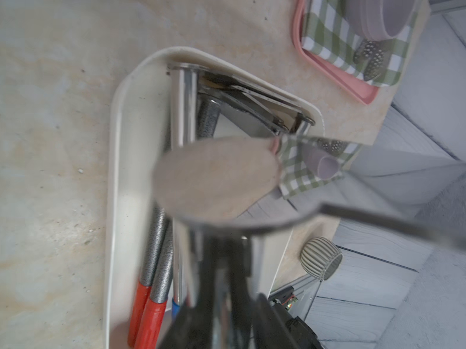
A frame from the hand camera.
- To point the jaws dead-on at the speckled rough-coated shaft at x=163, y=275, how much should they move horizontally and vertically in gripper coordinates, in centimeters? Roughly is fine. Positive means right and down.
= [-6, 11]
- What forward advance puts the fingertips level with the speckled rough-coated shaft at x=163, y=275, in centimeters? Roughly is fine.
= 10
